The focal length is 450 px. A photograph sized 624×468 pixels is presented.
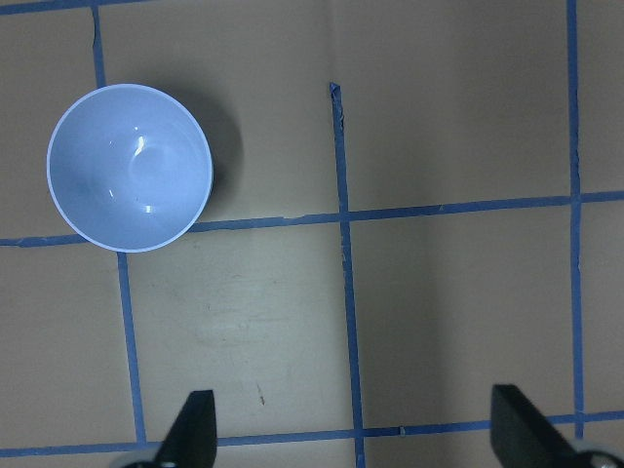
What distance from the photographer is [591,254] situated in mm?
472

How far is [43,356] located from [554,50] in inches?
24.69

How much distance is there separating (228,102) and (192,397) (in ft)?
1.24

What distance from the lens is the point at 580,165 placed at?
46.4 cm

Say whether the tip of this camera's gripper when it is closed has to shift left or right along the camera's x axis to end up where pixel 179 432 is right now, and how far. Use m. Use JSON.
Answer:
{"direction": "left", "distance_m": 0.048}

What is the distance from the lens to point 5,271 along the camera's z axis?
1.589 ft

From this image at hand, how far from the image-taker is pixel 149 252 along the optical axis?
18.95 inches

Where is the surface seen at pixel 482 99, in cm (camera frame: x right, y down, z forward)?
(17.1, -13.9, 46.1)

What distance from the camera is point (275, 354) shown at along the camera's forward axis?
490 mm

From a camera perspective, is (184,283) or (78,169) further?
(184,283)

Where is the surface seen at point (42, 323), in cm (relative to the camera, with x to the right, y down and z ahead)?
(-29.5, 9.5, 48.9)

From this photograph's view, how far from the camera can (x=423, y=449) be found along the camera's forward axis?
0.50 metres

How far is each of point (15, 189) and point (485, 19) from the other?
516mm

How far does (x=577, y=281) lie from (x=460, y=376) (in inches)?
6.27

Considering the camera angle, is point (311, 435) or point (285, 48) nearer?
point (285, 48)

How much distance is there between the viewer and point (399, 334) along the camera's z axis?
486 millimetres

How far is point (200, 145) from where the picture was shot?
424mm

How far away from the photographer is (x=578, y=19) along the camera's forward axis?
1.478 ft

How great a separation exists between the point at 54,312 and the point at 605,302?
589mm

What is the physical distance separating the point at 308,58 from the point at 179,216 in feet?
0.68

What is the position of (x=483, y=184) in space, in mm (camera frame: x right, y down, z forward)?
(175, -53, 469)

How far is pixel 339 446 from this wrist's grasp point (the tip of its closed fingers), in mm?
380

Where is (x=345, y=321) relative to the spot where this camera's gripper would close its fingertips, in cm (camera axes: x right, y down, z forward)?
(2.1, 3.4, 32.5)

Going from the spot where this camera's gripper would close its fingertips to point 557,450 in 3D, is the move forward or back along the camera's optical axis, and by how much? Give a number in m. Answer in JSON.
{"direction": "back", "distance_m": 0.050}
